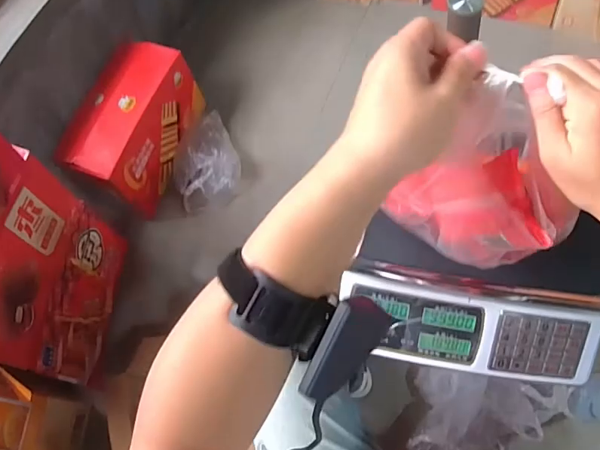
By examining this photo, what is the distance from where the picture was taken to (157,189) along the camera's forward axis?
4.228 feet

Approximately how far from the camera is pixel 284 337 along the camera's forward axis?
260 mm

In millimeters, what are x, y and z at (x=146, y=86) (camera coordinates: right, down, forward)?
(-429, -344, 1162)

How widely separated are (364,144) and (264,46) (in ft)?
4.60

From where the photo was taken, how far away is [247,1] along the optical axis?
158.0 cm

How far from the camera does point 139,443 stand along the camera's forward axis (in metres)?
0.28

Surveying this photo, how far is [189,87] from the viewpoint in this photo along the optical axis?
132.9 cm

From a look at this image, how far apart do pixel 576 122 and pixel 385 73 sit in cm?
12.0

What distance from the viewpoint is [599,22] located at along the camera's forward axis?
1140 mm

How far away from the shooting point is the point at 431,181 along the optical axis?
373 millimetres

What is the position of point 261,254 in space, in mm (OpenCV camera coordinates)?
(-22, 17, 266)

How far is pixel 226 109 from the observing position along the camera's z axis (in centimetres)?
142.7

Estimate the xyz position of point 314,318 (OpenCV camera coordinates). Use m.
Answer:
(0.007, 0.056, 0.276)

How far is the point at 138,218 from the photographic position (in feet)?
4.09

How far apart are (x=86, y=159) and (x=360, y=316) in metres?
1.07
